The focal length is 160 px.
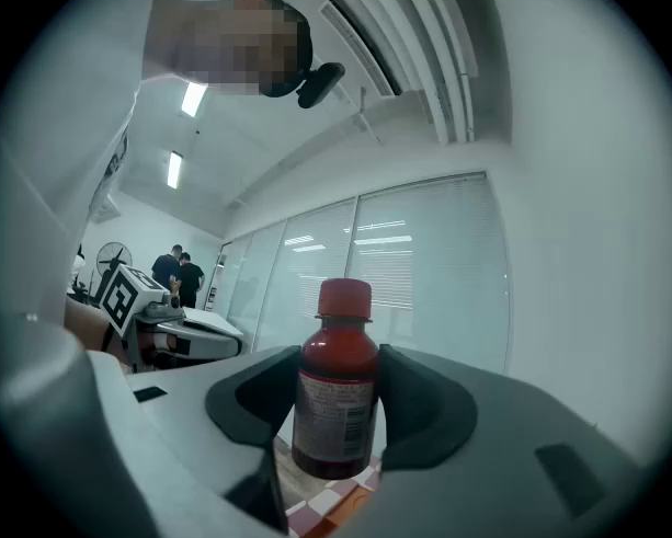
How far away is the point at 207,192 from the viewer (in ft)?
9.355

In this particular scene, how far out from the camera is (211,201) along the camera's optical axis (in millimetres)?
2963

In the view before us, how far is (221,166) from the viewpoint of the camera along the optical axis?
2309mm

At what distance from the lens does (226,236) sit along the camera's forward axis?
3289mm

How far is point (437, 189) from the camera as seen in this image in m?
1.035

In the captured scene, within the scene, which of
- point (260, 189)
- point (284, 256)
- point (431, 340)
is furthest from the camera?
point (260, 189)

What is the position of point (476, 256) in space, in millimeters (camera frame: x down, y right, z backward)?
(-64, 807, -779)

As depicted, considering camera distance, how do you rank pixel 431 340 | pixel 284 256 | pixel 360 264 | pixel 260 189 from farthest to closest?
pixel 260 189
pixel 284 256
pixel 360 264
pixel 431 340

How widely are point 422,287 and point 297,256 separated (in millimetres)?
1220

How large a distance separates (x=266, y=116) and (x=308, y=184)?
3.549ft

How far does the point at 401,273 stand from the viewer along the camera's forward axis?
103.3 cm

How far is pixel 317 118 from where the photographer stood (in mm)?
1535

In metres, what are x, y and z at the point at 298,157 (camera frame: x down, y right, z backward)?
(-1.782, -0.605, -2.306)

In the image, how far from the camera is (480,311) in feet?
2.272

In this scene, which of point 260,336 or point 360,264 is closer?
point 360,264

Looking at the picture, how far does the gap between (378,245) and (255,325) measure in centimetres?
159.1

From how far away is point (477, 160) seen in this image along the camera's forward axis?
86.4cm

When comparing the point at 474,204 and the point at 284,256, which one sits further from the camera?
the point at 284,256

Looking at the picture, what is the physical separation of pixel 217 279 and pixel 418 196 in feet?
12.444

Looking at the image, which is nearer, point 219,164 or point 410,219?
point 410,219

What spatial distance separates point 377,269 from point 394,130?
160.6 centimetres

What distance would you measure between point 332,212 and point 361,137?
115.0 centimetres

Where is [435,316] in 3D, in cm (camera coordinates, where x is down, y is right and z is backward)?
(26.9, 56.0, -83.2)
